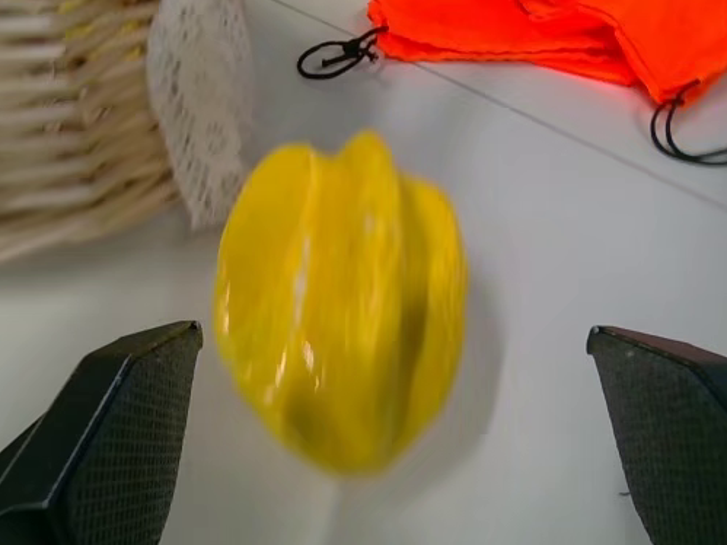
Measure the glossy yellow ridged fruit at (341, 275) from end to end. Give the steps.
True size ≈ 9.4 cm
Edge pixels: (330, 469), (349, 142)
Size in pixels = √((349 - 330)² + (469 - 142)²) = 328 px
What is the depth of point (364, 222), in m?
0.149
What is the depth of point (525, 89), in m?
0.312
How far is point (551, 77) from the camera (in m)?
0.322
